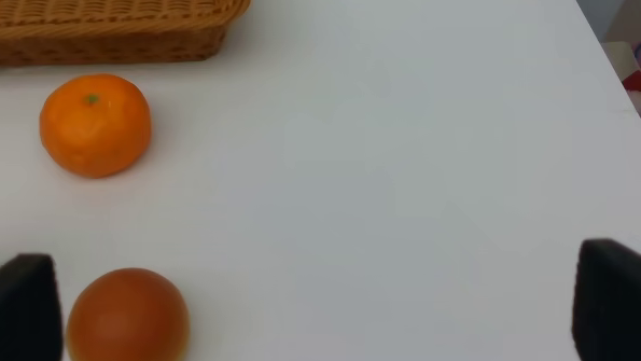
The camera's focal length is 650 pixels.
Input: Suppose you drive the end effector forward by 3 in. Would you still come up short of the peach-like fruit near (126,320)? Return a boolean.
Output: True
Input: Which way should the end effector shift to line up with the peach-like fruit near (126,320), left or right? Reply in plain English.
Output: Confirmed: left.
